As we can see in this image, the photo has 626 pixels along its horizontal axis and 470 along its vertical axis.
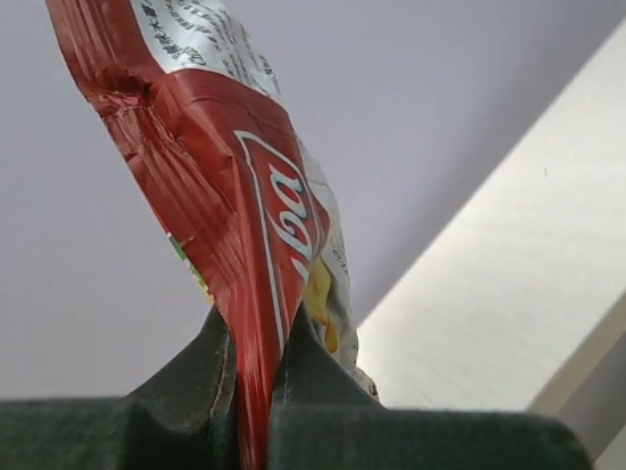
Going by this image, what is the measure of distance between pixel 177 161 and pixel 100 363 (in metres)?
0.32

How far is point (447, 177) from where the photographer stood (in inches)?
18.78

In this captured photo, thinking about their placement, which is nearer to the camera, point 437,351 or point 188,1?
point 188,1

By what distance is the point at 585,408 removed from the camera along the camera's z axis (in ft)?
1.69

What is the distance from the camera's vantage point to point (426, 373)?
0.31 meters

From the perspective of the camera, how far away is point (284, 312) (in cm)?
9.8

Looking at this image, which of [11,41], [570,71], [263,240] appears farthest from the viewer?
[570,71]

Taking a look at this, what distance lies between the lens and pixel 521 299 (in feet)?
0.97

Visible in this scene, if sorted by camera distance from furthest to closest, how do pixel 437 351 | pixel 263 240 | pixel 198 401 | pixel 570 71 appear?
pixel 570 71, pixel 437 351, pixel 263 240, pixel 198 401

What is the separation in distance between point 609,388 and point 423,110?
33.3cm

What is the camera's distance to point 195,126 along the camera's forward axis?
0.10m

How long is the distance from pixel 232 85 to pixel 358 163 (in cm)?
34.0

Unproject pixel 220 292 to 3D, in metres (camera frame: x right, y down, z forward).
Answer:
(-0.018, 0.011, 0.101)

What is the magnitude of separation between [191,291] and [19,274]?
0.401ft

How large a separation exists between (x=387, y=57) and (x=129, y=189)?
0.802 feet

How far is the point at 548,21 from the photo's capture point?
0.52 meters

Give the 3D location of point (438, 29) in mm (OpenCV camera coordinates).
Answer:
(112, -183, 471)

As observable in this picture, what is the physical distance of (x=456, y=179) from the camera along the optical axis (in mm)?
481

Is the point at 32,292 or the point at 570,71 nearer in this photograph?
the point at 32,292

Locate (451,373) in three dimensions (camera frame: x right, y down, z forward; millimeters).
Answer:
(78, 78, 295)

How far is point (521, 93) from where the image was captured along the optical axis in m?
0.51

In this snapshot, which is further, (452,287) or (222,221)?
(452,287)
